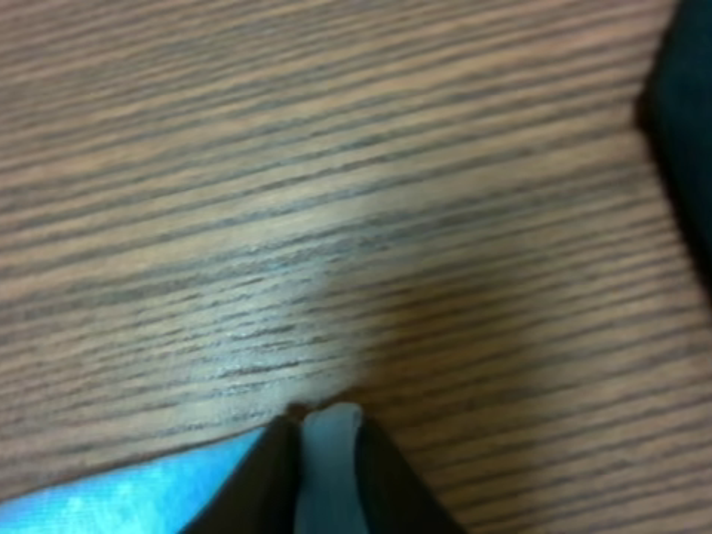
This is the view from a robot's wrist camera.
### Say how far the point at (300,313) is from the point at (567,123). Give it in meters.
~0.071 meters

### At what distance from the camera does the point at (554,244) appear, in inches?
~4.1 inches

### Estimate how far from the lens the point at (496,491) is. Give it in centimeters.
~9.9 centimeters

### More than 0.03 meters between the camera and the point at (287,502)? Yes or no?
yes

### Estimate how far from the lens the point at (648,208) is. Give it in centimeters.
~10.5 centimeters

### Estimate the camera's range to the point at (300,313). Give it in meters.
~0.102 meters

